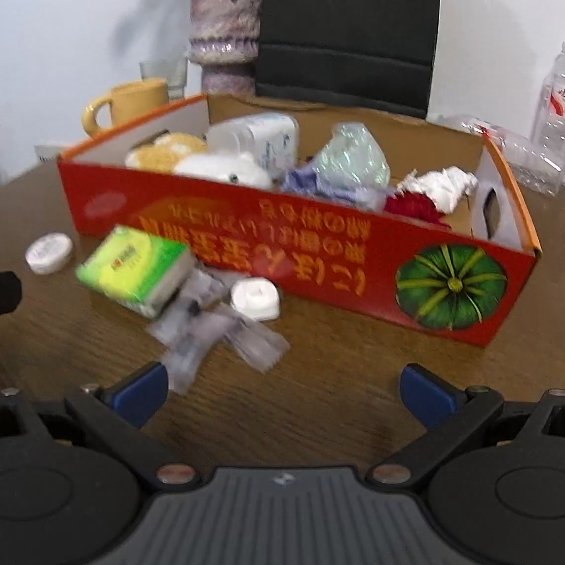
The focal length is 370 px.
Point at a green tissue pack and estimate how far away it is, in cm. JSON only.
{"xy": [134, 269], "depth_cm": 20.7}
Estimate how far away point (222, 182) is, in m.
0.190
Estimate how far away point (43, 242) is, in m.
0.252
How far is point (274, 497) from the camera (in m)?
0.050
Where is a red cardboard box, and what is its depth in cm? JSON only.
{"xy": [334, 244], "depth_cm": 18.9}
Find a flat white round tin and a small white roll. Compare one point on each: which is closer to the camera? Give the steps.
Flat white round tin: at (49, 253), depth ~ 24.2 cm
Small white roll: at (255, 299), depth ~ 21.1 cm
Depths: 21.1 < 24.2
Closer to the camera: small white roll
